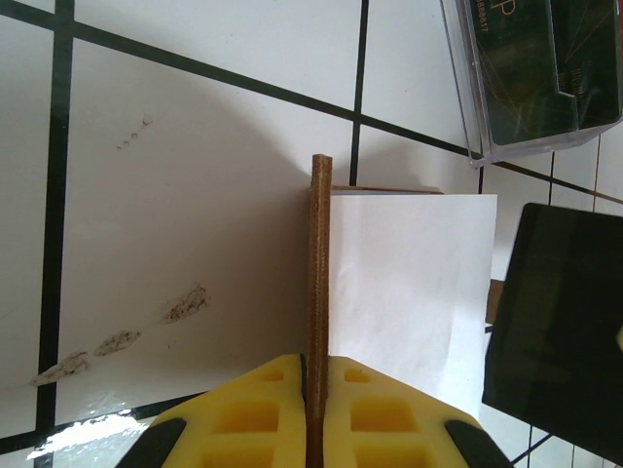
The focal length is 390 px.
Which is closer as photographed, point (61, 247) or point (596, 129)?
point (61, 247)

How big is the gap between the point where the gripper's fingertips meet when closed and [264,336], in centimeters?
4.3

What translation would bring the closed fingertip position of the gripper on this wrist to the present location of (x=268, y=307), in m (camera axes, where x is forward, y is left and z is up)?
(0.039, 0.016, 0.010)

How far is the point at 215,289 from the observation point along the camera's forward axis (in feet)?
0.40

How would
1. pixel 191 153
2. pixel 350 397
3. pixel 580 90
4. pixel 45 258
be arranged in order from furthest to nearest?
pixel 580 90
pixel 191 153
pixel 45 258
pixel 350 397

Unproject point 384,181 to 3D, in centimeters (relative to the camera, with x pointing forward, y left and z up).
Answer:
(16.6, -3.2, 2.3)

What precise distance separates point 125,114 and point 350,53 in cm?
9.0

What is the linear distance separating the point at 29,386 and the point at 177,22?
10.2 cm

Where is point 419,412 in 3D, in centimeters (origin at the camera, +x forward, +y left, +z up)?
(6.6, -1.9, -3.0)

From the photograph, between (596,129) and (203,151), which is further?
(596,129)

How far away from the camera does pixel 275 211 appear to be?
0.13 metres

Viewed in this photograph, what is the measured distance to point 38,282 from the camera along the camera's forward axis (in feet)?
0.30

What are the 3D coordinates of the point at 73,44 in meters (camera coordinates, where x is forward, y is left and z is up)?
(0.093, 0.058, 0.047)

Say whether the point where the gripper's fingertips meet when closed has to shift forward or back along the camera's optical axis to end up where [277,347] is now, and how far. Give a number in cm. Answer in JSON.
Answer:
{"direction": "forward", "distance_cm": 4.3}

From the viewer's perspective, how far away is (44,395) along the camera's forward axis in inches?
3.70

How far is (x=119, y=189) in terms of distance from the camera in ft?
0.33

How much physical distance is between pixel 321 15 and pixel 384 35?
3.5 cm

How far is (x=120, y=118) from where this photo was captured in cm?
10.1

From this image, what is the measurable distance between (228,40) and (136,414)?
0.373 ft

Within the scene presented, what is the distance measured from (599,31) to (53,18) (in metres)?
0.21

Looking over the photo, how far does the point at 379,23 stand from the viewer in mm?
158

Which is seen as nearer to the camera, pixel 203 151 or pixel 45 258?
pixel 45 258

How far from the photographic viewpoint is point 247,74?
0.402ft

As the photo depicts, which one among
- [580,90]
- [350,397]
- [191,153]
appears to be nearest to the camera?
[350,397]

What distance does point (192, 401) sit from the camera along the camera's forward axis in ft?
0.23

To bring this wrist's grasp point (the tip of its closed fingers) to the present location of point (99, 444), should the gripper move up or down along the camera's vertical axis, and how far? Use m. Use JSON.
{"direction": "down", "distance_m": 0.022}
